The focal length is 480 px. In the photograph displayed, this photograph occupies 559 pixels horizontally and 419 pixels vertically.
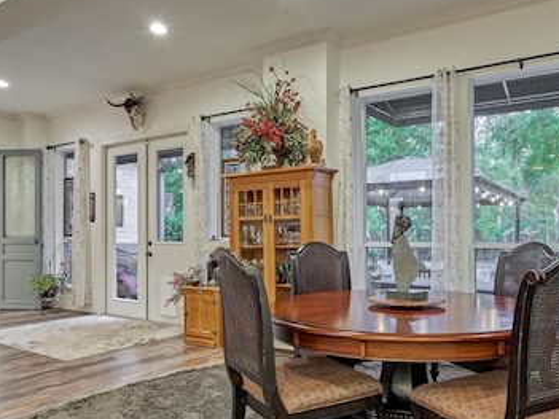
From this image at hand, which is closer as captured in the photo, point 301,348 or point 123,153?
point 301,348

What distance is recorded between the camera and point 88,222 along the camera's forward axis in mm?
6835

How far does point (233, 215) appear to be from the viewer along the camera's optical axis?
4648 mm

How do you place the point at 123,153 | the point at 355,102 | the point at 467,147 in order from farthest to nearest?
the point at 123,153 → the point at 355,102 → the point at 467,147

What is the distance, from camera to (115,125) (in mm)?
6626

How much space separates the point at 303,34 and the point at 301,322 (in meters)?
3.20

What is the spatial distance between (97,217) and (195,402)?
4322 mm

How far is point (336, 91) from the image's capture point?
4362 millimetres

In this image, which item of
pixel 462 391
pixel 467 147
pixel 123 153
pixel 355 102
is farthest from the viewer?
pixel 123 153

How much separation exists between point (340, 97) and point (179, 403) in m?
2.84

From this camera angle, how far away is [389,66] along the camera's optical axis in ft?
13.6

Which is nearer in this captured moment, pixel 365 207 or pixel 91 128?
pixel 365 207

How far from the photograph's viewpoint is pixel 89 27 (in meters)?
4.43

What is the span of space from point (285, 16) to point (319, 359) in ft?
9.46

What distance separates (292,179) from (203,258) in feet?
5.65

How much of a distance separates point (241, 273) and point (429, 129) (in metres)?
2.85

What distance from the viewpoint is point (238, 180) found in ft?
15.1

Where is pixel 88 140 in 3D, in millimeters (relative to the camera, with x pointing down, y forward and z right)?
(-890, 6934, -2482)

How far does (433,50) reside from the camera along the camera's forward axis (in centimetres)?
391

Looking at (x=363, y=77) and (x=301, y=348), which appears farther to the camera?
(x=363, y=77)

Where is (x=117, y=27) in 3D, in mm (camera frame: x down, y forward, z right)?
(-1514, 4399, -1323)

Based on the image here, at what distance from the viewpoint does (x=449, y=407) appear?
1.59 metres

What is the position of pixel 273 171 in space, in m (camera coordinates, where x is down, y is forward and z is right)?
(-0.32, 4.25, -0.03)
